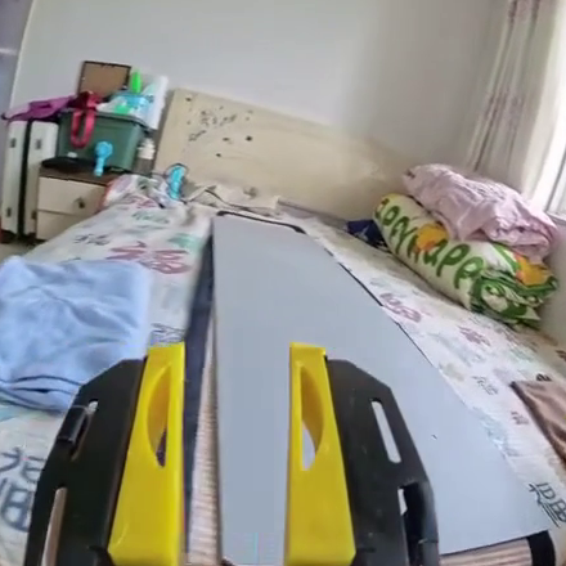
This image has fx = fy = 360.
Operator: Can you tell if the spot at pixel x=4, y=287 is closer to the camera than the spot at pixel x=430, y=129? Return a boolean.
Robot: true
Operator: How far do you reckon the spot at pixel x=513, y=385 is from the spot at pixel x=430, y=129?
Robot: ~2.32 metres
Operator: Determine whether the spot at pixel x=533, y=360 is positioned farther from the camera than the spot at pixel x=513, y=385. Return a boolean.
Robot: true
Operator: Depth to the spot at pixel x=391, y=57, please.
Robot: It's about 2.40 metres away.
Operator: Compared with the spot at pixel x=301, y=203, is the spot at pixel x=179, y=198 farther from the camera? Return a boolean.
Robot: false
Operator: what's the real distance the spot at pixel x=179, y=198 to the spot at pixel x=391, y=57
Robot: approx 1.90 metres
